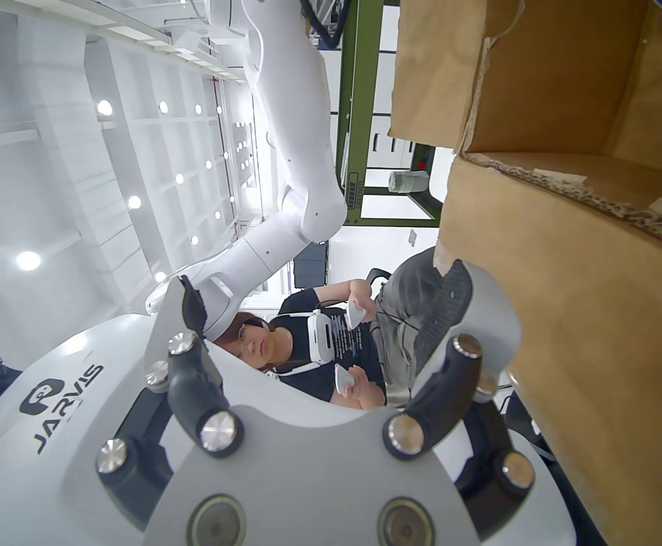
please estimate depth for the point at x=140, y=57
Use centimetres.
391.6 centimetres.

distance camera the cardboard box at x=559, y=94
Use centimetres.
21.1 centimetres.

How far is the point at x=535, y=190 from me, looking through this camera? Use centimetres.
13.6 centimetres.

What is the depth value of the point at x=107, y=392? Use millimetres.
188 millimetres.

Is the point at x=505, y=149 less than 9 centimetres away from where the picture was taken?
No.

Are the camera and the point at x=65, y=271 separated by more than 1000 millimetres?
Yes.

